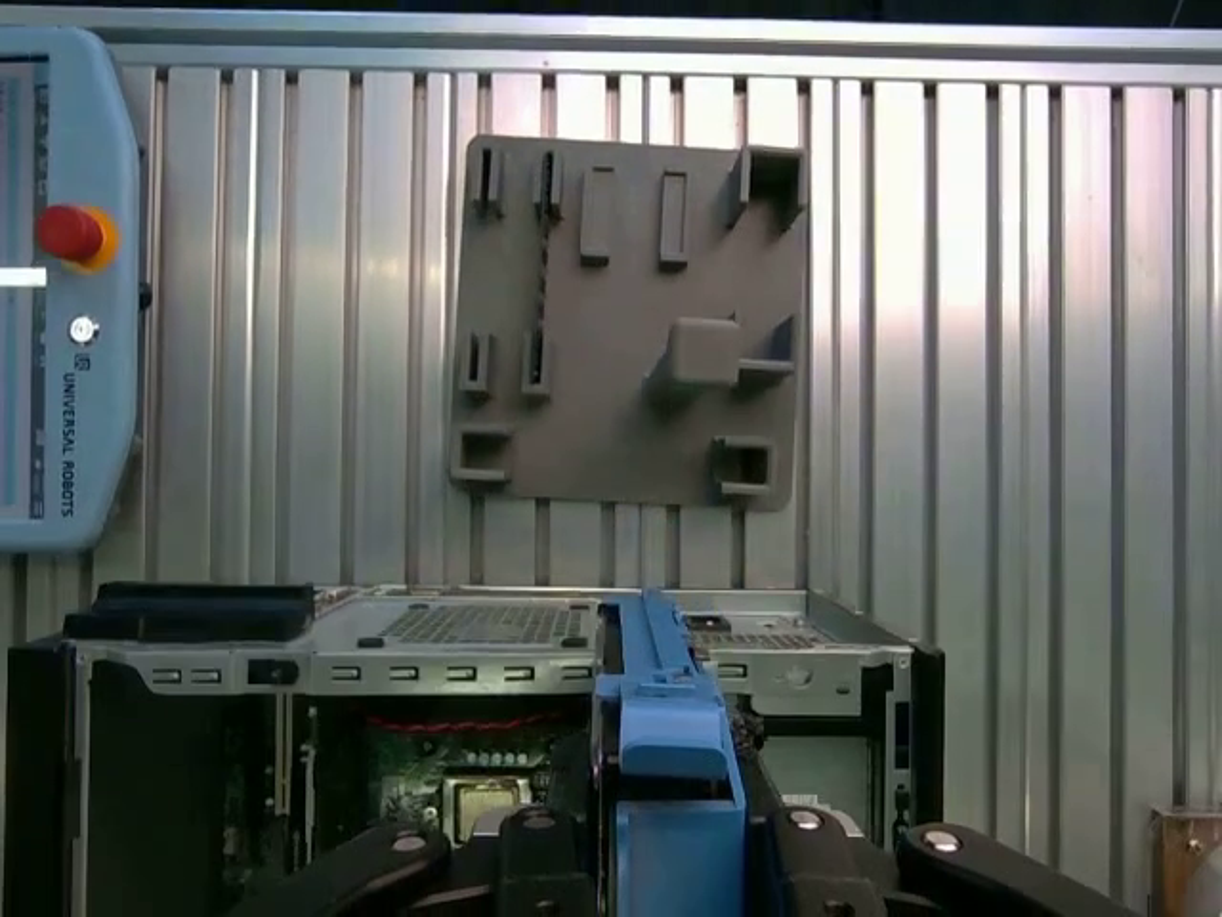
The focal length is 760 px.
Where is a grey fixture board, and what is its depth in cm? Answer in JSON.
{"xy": [634, 276], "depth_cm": 45.2}
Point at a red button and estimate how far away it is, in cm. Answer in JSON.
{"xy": [69, 230], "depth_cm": 39.3}
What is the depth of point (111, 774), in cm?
30.9
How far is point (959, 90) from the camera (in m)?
0.47
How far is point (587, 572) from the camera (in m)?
0.46
